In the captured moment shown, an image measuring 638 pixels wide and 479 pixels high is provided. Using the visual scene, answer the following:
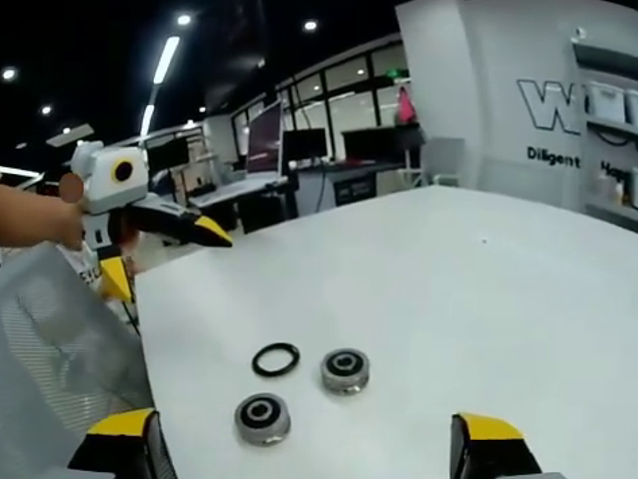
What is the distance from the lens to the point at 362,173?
206.3cm

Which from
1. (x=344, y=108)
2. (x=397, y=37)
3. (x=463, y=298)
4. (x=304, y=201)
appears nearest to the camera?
(x=463, y=298)

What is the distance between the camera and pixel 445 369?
8.58 inches

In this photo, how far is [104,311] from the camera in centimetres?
29.2

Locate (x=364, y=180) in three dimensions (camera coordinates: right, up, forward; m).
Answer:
(0.345, 0.451, 2.110)

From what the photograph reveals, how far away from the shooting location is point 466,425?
0.082 m

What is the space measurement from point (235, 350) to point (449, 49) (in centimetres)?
255.1

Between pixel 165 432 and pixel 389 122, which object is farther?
pixel 389 122

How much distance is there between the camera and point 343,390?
0.687 ft

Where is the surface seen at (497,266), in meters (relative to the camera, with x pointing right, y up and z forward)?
(0.285, -0.035, 0.392)

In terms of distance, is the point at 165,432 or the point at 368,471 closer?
the point at 368,471

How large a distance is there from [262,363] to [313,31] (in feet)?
11.377

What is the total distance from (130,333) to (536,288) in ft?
1.892

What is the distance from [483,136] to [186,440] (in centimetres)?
237.9

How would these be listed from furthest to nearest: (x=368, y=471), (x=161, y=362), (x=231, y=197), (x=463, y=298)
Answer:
(x=231, y=197) → (x=463, y=298) → (x=161, y=362) → (x=368, y=471)

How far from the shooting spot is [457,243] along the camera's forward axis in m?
0.498

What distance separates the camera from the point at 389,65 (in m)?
2.715

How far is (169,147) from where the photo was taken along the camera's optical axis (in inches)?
110.79

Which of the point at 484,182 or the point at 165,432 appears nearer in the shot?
the point at 165,432

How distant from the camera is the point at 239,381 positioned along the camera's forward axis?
0.231 metres

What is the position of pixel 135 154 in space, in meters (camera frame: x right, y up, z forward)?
(-0.190, 0.096, 0.248)

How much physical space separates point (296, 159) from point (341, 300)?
2175 mm

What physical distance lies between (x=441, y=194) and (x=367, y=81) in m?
2.697
